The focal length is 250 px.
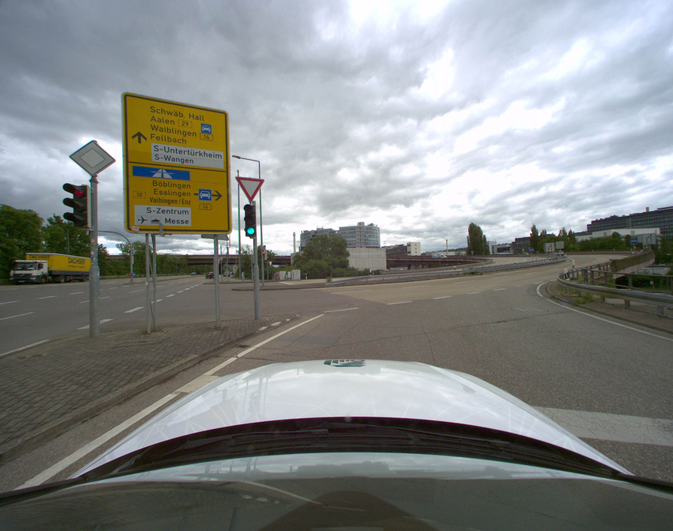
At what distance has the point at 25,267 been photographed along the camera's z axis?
31.3m

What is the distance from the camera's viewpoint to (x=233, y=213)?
22.3 feet

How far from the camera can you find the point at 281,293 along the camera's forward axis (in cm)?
1663

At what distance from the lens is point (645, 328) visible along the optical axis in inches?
235

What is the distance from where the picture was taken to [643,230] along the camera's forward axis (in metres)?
37.2

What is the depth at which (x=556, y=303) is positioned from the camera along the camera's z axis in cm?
1006

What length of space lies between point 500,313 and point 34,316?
1606cm

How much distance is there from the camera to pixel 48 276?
33.2 m

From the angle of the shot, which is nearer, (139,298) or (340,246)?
(139,298)

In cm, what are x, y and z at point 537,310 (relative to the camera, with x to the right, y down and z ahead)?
(683, 159, 876)

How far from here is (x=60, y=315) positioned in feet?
30.2

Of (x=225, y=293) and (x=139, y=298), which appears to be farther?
(x=225, y=293)

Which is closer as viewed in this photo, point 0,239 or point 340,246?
point 0,239

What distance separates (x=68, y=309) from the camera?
34.5ft

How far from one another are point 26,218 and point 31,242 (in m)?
3.71

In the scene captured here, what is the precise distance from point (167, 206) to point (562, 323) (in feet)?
34.1

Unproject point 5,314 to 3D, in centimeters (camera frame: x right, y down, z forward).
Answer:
(-1242, 184, 932)

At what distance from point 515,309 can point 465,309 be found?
1.66 m

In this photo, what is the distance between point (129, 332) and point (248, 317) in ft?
10.5

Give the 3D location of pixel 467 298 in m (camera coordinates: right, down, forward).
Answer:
(6.01, 1.62, 11.97)

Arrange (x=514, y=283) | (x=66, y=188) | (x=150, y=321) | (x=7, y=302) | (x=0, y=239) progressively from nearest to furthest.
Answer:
(x=66, y=188) → (x=150, y=321) → (x=7, y=302) → (x=514, y=283) → (x=0, y=239)

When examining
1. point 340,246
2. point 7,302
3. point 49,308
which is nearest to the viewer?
point 49,308

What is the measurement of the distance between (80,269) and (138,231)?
50.7m
